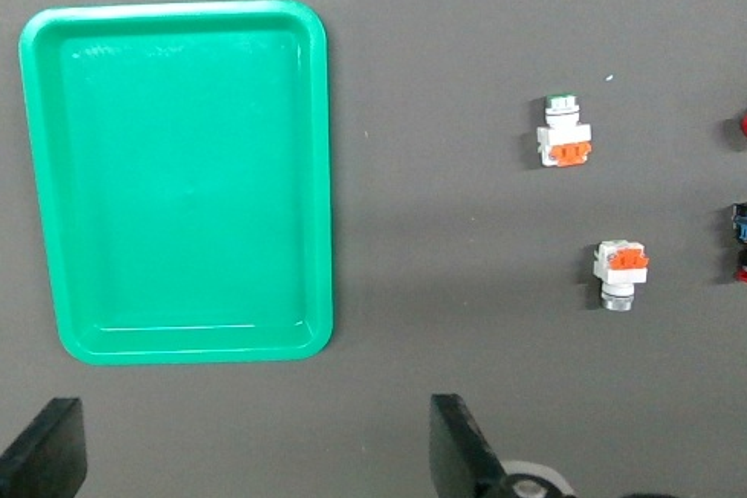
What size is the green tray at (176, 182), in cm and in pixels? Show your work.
Real size ≈ 33.0 cm
Edge pixels: (171, 5), (186, 362)
Size in the image = √((186 - 171)² + (362 - 5)²) = 357 px
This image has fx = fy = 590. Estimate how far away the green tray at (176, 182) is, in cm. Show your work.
Distance = focal length · real size / size in the image = 590 · 33.0 / 357 = 54.5 cm
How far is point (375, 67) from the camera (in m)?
0.534
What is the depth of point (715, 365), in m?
0.606
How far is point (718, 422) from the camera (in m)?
0.622
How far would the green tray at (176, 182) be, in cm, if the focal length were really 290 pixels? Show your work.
Distance = focal length · real size / size in the image = 290 · 33.0 / 357 = 26.8 cm
